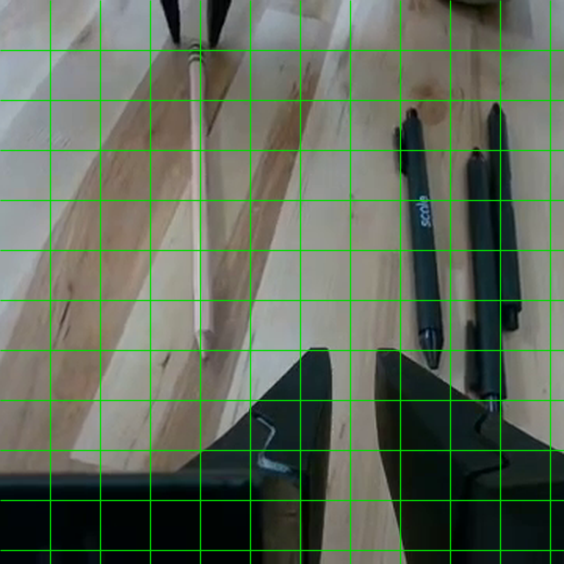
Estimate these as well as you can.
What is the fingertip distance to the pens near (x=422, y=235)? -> about 4.9 inches
